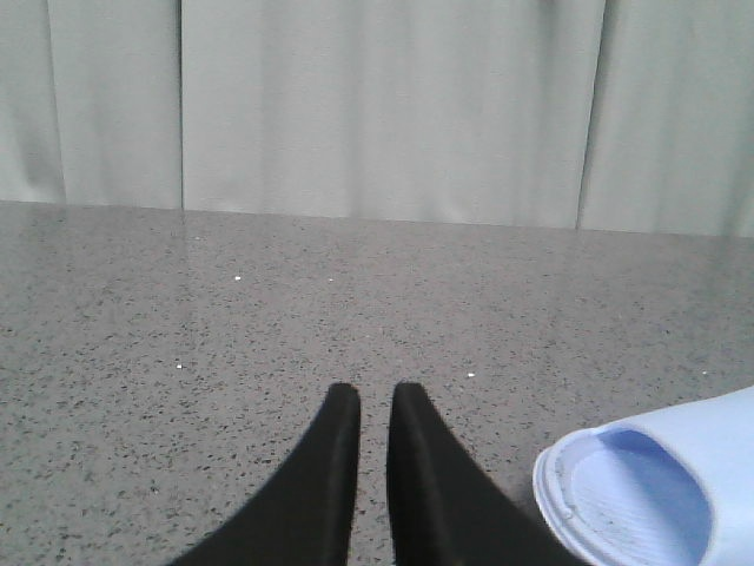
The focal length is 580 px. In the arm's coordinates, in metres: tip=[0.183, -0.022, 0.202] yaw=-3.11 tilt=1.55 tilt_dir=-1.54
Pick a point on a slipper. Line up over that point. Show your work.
Slipper: at (659, 491)
Spot straight below the gripper: below the image
Offset right in the image: about 0.119 m
Offset up in the image: about 0.083 m
Image right, in the arm's axes = (cos(yaw), sin(yaw)) = (cos(-3.11), sin(-3.11)) = (-1.000, -0.032)
Image up, in the arm's axes = (-sin(yaw), cos(yaw)) = (0.032, -1.000)
Move = offset right * image right + offset up * image up = 0.119 * (-1.000, -0.032) + 0.083 * (0.032, -1.000) = (-0.116, -0.087) m
Goal = tip + move = (0.183, -0.022) + (-0.116, -0.087) = (0.067, -0.109) m
Length of the move = sqrt((-0.116)^2 + (-0.087)^2) = 0.145 m
Already lined up (within 0.02 m)? 0.145 >= 0.02, so no
